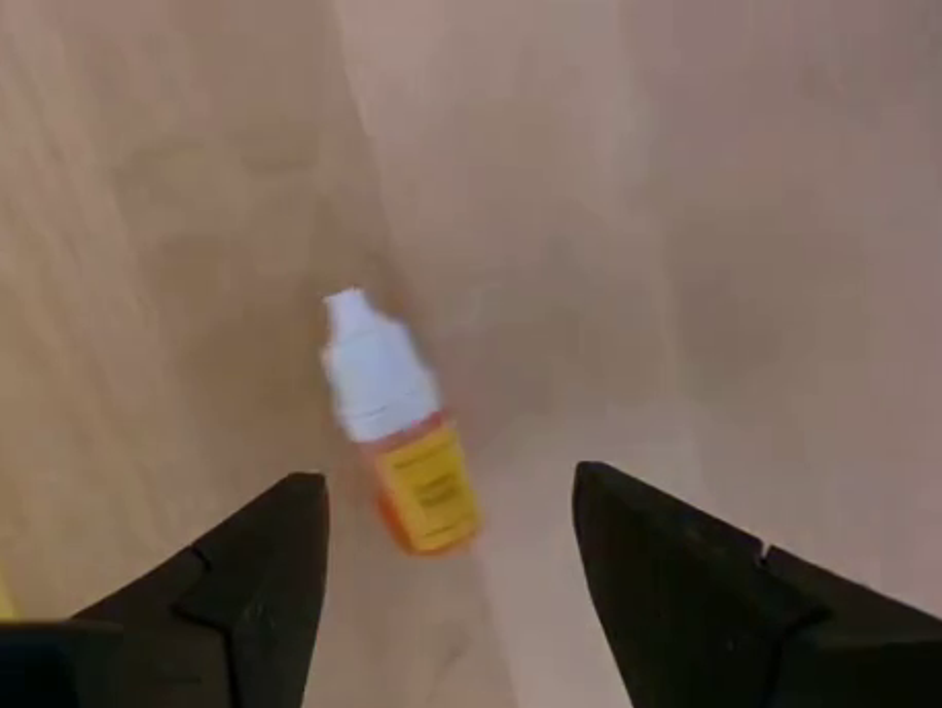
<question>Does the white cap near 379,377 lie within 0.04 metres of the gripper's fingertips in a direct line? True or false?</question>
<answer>true</answer>
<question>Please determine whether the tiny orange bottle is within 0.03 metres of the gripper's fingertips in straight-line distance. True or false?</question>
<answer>true</answer>
